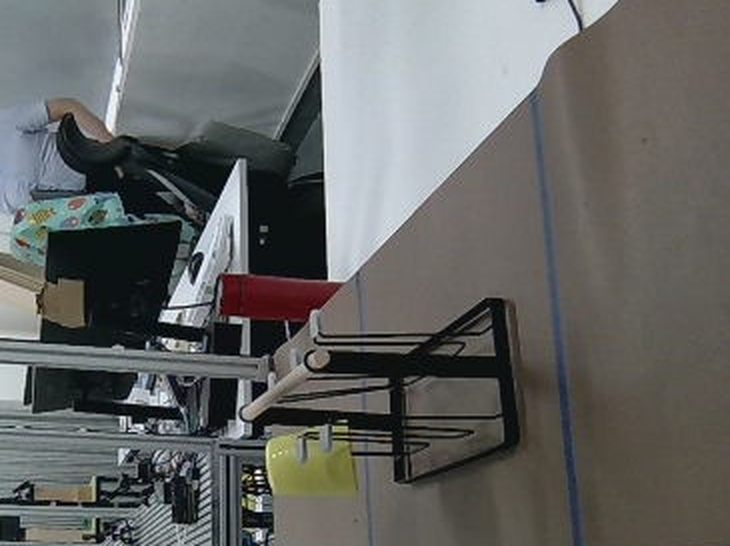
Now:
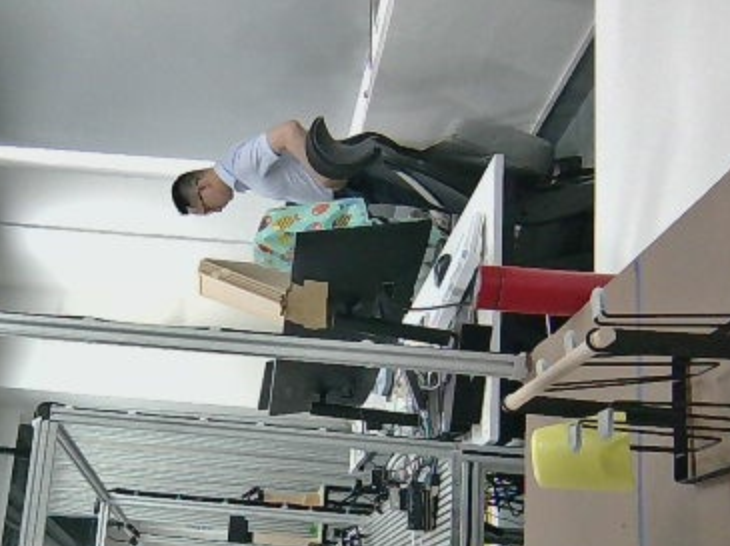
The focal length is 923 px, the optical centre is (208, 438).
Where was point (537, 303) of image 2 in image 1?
[274, 309]
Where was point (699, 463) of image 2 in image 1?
[413, 465]
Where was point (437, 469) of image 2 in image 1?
[196, 463]
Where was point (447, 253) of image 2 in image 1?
[199, 251]
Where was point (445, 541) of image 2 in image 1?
[206, 533]
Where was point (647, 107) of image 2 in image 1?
[366, 125]
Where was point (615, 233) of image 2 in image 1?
[343, 243]
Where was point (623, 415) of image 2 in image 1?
[345, 425]
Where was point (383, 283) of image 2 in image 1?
[136, 283]
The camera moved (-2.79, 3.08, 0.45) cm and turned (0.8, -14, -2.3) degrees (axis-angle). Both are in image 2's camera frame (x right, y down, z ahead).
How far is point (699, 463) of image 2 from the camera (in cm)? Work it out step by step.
In image 1: (413, 465)
Lens distortion: small
With the camera's turn undone = (413, 465) rotated by (-0.8, 14, 2.3) degrees = (667, 495)
Shift in x = 667 - 699 = -32 px
Pixels from centre = 667 - 208 = 459 px
Depth = (focal length * move right - pixels from centre * move ahead) / shift = (923 * (-2.79) - 459 * 0.45) / (-32) = (-2575.17 - 206.55) / (-32) = -2781.72 / (-32) = 86.9 cm
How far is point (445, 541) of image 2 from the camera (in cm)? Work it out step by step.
In image 1: (206, 533)
Lens distortion: small
With the camera's turn undone = (206, 533) rotated by (-0.8, 14, 2.3) degrees = (432, 554)
Shift in x = 432 - 445 = -13 px
Pixels from centre = 432 - 208 = 224 px
Depth = (focal length * move right - pixels from centre * move ahead) / shift = (923 * (-2.79) - 224 * 0.45) / (-13) = (-2575.17 - 100.8) / (-13) = -2675.97 / (-13) = 205.8 cm
